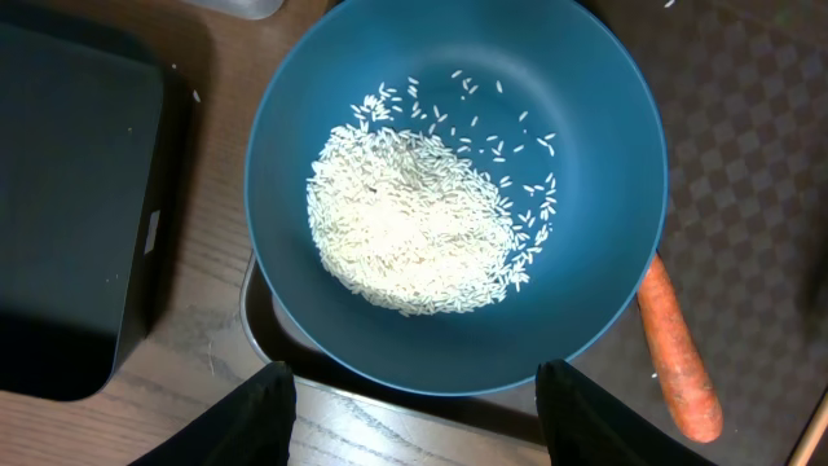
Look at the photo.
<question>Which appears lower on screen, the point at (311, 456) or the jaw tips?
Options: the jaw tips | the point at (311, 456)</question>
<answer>the point at (311, 456)</answer>
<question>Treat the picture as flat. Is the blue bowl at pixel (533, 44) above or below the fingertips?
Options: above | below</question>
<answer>above</answer>
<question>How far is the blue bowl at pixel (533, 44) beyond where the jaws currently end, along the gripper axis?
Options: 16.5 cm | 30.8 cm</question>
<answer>16.5 cm</answer>
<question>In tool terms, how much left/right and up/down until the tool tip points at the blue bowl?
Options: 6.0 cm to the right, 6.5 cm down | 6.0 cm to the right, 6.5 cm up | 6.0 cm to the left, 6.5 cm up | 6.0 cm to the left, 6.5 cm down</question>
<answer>6.0 cm to the right, 6.5 cm up</answer>
